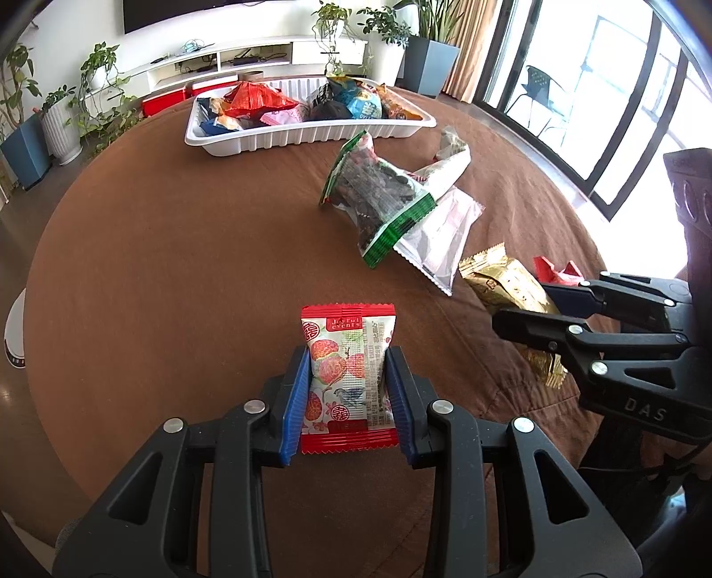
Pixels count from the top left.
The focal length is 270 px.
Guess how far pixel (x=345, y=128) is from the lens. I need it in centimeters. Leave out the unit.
26.8
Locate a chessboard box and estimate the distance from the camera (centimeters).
chessboard box not found
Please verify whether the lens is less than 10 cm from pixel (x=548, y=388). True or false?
false
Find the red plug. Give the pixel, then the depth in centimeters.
no red plug visible
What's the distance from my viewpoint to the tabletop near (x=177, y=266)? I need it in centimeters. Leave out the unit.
16.2
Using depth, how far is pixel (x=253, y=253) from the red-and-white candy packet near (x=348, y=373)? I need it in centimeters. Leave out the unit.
11.2
